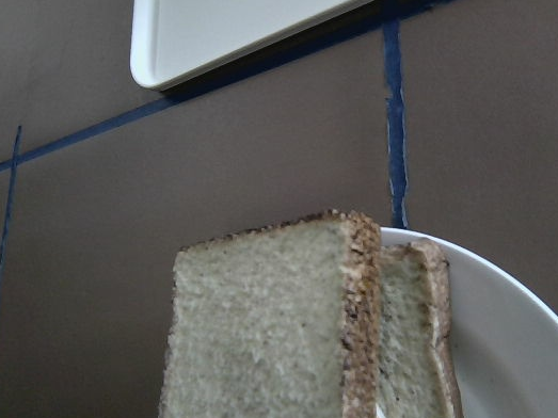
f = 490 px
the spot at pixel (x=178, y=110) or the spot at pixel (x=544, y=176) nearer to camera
spot at pixel (x=544, y=176)
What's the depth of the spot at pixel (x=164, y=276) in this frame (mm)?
333
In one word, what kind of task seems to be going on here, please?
Serving
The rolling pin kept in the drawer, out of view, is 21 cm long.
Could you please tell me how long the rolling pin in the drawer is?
21 cm
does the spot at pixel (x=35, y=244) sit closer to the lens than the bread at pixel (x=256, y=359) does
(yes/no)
No.
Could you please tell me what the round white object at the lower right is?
A plate
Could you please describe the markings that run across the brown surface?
Dark blue lines
